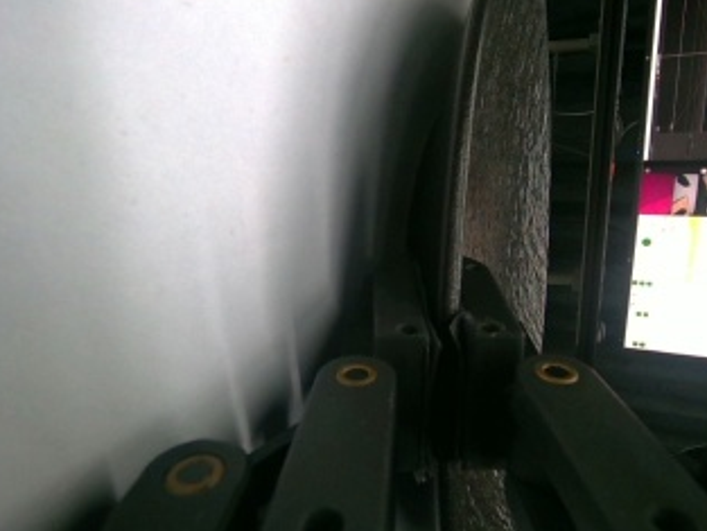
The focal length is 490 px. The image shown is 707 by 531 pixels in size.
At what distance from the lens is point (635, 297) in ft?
4.968

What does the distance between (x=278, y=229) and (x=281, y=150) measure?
0.041 ft

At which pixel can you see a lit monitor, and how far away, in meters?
(699, 242), 1.401 meters

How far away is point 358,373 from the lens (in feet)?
0.241

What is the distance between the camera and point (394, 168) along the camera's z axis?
0.108 metres

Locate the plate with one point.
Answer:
(507, 163)

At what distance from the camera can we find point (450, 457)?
8.4 centimetres

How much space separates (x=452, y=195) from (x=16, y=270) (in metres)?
0.069

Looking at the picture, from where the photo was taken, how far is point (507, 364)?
77 mm

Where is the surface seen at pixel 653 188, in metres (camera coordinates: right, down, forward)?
(0.908, -0.233, 1.419)

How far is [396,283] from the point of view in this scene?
98 mm

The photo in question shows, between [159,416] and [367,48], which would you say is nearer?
[159,416]

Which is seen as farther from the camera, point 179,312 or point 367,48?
point 367,48

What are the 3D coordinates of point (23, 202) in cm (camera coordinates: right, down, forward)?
(-2.8, -0.5, 4.4)

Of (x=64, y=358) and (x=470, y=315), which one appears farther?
(x=470, y=315)

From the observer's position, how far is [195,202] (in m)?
0.063

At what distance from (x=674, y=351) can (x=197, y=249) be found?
1.813m

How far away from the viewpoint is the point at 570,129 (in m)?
1.516

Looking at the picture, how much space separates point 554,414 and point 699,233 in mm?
1677
